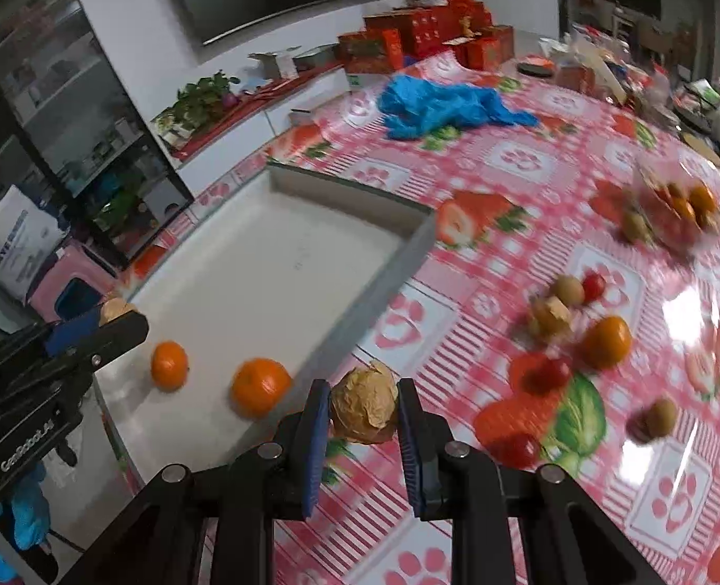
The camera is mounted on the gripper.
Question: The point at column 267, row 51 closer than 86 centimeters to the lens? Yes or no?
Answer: No.

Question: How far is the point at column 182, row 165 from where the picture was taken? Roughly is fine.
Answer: 125 centimeters.

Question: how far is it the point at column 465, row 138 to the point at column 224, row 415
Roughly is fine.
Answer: 39 centimeters.

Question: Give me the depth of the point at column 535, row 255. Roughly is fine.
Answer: 23 centimeters.

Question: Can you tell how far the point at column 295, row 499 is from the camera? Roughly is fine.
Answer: 6 centimeters.

